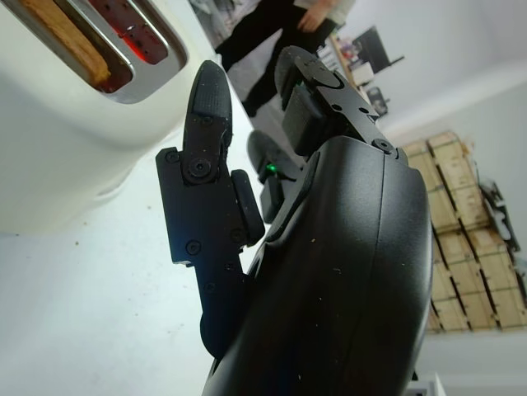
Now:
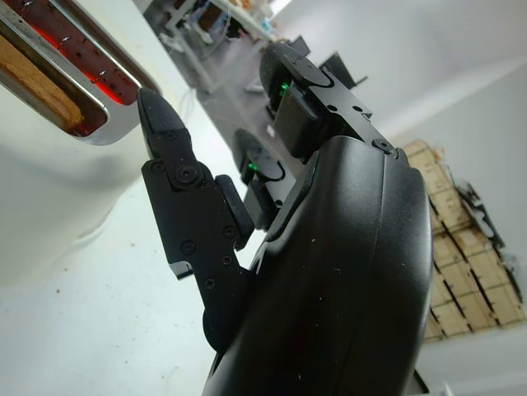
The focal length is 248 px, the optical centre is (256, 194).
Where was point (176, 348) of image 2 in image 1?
[183, 308]
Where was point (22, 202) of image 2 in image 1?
[47, 154]
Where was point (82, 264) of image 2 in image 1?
[101, 220]
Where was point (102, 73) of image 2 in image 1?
[130, 28]
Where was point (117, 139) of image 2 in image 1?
[141, 98]
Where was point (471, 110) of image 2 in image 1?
[510, 105]
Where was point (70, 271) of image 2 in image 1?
[89, 225]
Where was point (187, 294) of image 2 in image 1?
hidden
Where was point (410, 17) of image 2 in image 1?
out of view
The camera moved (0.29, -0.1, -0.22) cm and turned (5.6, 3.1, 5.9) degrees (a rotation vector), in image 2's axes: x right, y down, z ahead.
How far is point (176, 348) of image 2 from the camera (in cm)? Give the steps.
In image 1: (183, 308)
Lens distortion: small
Without the rotation = (183, 308) rotated by (-5.6, -3.1, -5.9) degrees = (178, 349)
Disparity in x = 178 - 176 = 2 px, too small to triangulate
Depth ≈ 26.9 cm
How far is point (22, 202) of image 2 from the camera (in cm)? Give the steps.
In image 1: (47, 154)
Lens distortion: small
Without the rotation = (47, 154) rotated by (-5.6, -3.1, -5.9) degrees = (23, 200)
Disparity in y = 200 - 202 = -2 px, too small to triangulate
Depth ≈ 11.3 cm
